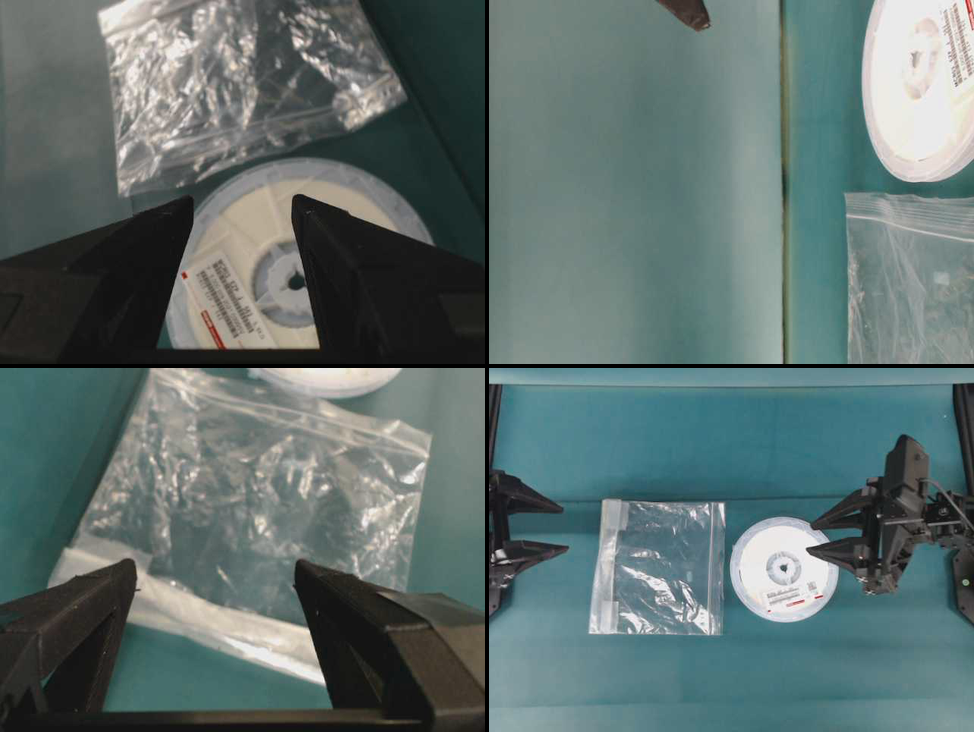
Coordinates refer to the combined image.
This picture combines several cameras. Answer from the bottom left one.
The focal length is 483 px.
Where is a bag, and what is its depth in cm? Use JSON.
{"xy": [258, 496], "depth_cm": 37.0}
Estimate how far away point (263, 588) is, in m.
0.344
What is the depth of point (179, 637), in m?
0.325
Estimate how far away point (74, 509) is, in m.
0.353
